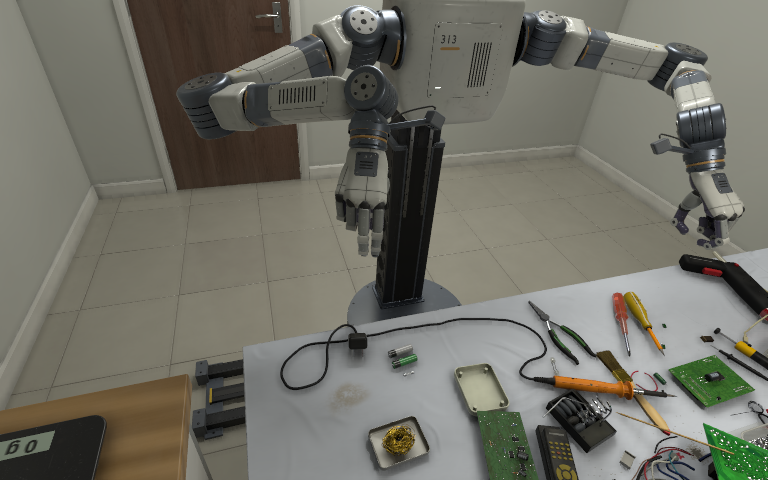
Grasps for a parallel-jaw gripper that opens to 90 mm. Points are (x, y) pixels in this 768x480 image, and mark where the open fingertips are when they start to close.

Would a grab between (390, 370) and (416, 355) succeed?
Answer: Yes

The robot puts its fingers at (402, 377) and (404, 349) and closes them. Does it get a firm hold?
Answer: No

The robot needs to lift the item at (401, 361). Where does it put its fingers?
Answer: [[387, 369], [421, 358]]

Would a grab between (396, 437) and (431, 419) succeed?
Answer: No

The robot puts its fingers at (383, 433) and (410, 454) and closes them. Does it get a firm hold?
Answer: Yes

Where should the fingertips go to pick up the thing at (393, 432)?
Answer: [[376, 438], [420, 446]]

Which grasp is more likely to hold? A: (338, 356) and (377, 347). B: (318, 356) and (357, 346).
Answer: A

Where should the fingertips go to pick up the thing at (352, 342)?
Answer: [[343, 346], [372, 346]]

